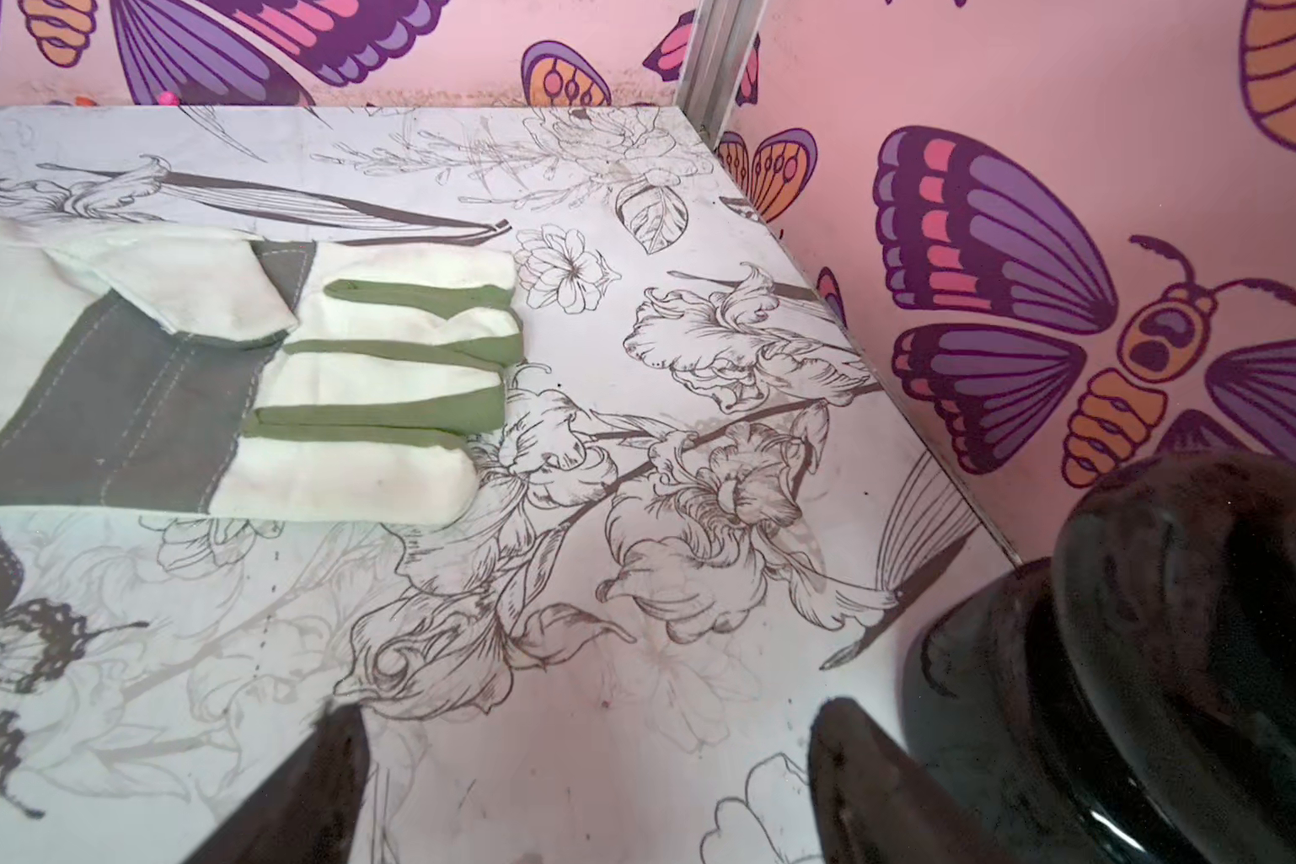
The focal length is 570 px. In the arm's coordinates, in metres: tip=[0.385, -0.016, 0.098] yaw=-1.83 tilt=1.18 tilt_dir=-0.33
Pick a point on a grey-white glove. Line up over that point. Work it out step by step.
Grey-white glove: pixel (106, 372)
Where the gripper would land: (545, 818)
Offset right in the image ≈ -0.176 m
Offset up in the image ≈ 0.125 m
Image right, in the arm's axes = (cos(yaw), sin(yaw)) = (cos(-1.83), sin(-1.83)) = (-0.256, -0.967)
Image up, in the arm's axes = (-sin(yaw), cos(yaw)) = (0.967, -0.256)
Move = offset right · image right + offset up · image up = -0.176 · (-0.256, -0.967) + 0.125 · (0.967, -0.256) = (0.166, 0.138) m
Goal = tip + move = (0.385, -0.016) + (0.166, 0.138) = (0.551, 0.122) m
Length of the move = √(0.166² + 0.138²) = 0.216 m
Already lined up (within 0.02 m)? 0.216 ≥ 0.02, so no
